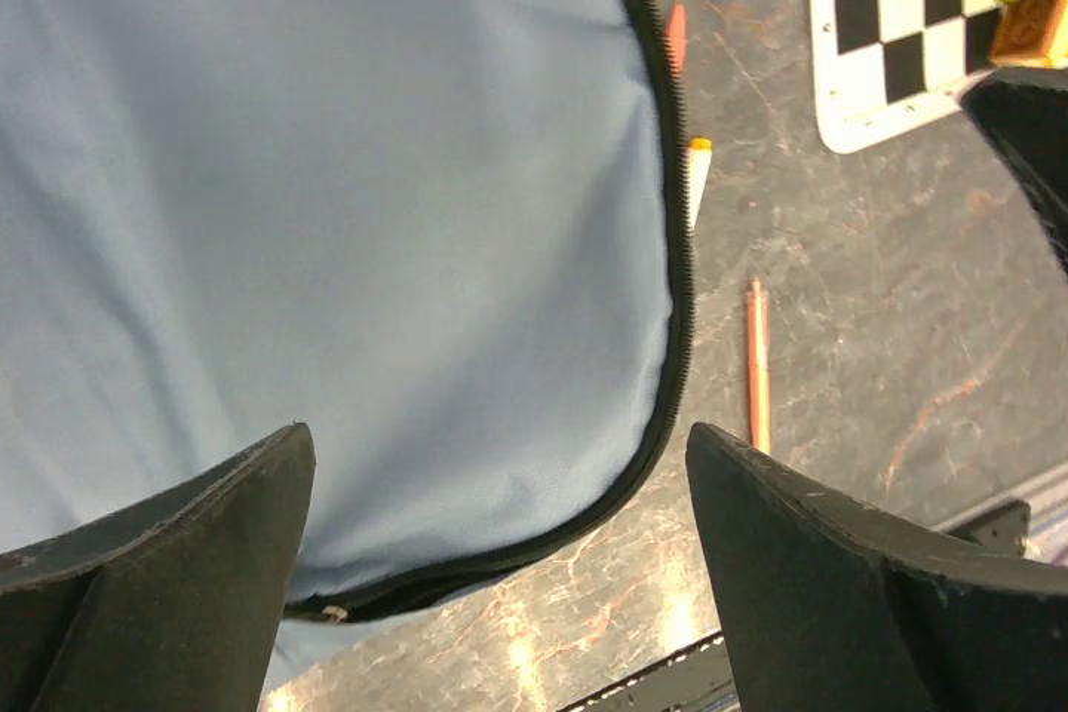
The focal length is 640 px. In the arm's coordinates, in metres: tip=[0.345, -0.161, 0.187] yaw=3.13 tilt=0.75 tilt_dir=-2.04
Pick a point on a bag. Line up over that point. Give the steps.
Bag: at (251, 215)
Spot straight below the gripper: (410, 360)
Gap right in the image ≈ -0.049 m
Gap up in the image ≈ 0.050 m
Image right, in the arm's axes = (cos(yaw), sin(yaw)) = (cos(3.13), sin(3.13)) = (-1.000, 0.012)
Image up, in the arm's axes = (-sin(yaw), cos(yaw)) = (-0.012, -1.000)
Move = gap right * image right + gap up * image up = -0.049 * (-1.000, 0.012) + 0.050 * (-0.012, -1.000) = (0.048, -0.051) m
New position = tip + move = (0.345, -0.161) + (0.048, -0.051) = (0.393, -0.212) m
Distance to move = sqrt(0.048^2 + (-0.051)^2) = 0.070 m
Already lined up (within 0.02 m)? 0.070 >= 0.02, so no
